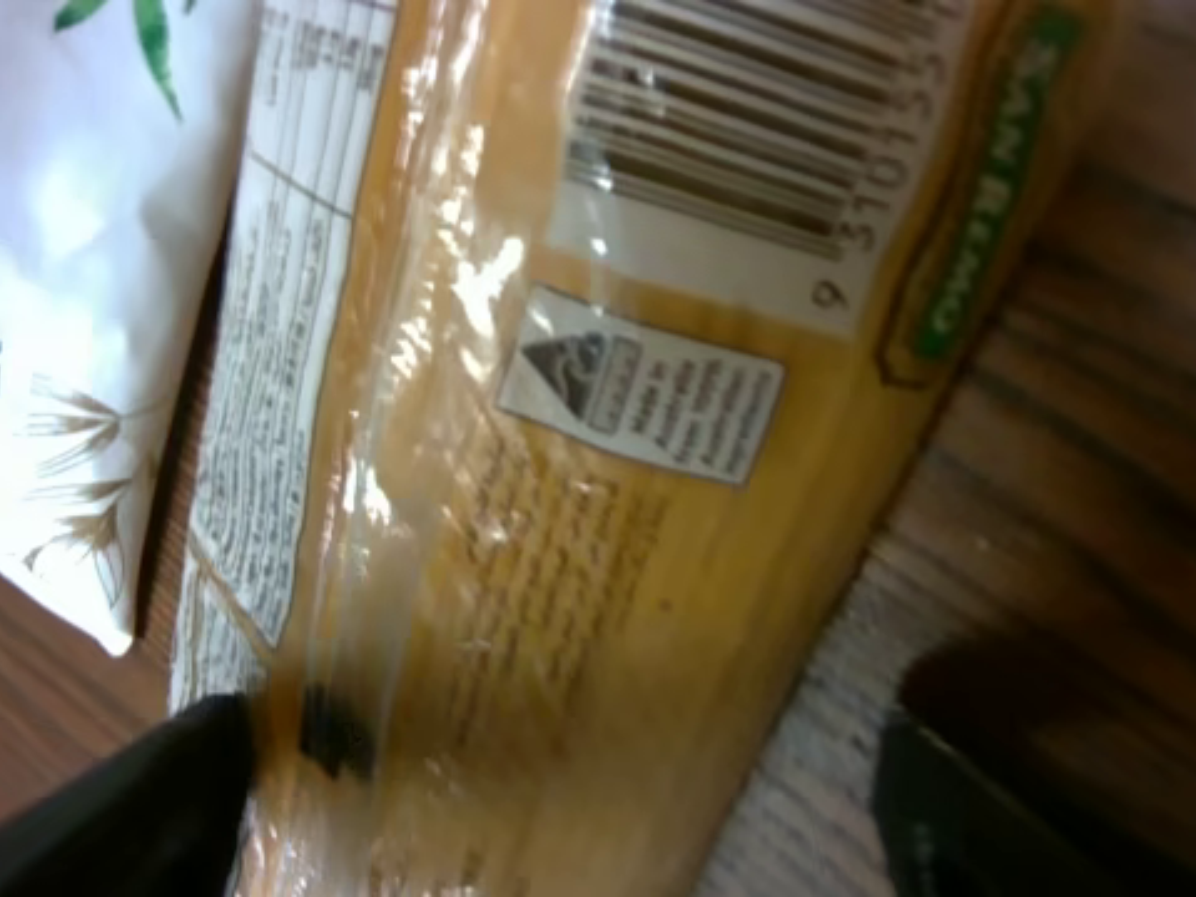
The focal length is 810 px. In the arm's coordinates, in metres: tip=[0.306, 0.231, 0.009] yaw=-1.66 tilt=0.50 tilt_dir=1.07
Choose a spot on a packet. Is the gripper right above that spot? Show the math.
Packet: pixel (26, 123)
Where the gripper would land: (561, 741)
Error right in the image ≈ -0.072 m
Error up in the image ≈ 0.072 m
Image right, in the arm's axes = (cos(yaw), sin(yaw)) = (cos(-1.66), sin(-1.66)) = (-0.089, -0.996)
Image up, in the arm's axes = (-sin(yaw), cos(yaw)) = (0.996, -0.089)
Move = error right × image right + error up × image up = -0.072 × (-0.089, -0.996) + 0.072 × (0.996, -0.089) = (0.078, 0.065) m
Goal = tip + move = (0.306, 0.231) + (0.078, 0.065) = (0.384, 0.296) m
Distance to move = √(0.078² + 0.065²) = 0.102 m
Lined up (within 0.02 m)? 0.102 ≥ 0.02, so no
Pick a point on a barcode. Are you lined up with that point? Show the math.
Barcode: pixel (738, 88)
Where the gripper would land: (561, 741)
Error right in the image ≈ 0.020 m
Error up in the image ≈ 0.069 m
Image right, in the arm's axes = (cos(yaw), sin(yaw)) = (cos(-1.66), sin(-1.66)) = (-0.089, -0.996)
Image up, in the arm's axes = (-sin(yaw), cos(yaw)) = (0.996, -0.089)
Move = error right × image right + error up × image up = 0.020 × (-0.089, -0.996) + 0.069 × (0.996, -0.089) = (0.067, -0.026) m
Goal = tip + move = (0.306, 0.231) + (0.067, -0.026) = (0.373, 0.205) m
Distance to move = √(0.067² + (-0.026)²) = 0.072 m
Lined up (within 0.02 m)? 0.072 ≥ 0.02, so no
